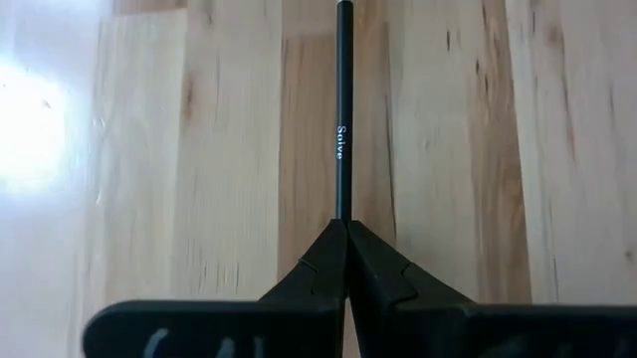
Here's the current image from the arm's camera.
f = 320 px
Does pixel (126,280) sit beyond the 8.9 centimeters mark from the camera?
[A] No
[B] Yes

B

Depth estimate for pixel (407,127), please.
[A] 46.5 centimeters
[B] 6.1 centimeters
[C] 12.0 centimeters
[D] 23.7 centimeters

C

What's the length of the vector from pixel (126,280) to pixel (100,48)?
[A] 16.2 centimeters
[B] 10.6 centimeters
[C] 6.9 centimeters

B

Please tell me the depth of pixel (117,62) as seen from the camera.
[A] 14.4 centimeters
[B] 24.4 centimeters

A

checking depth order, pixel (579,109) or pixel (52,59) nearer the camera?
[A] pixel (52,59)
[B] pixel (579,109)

B

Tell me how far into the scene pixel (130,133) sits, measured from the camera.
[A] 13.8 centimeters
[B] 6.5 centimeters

A

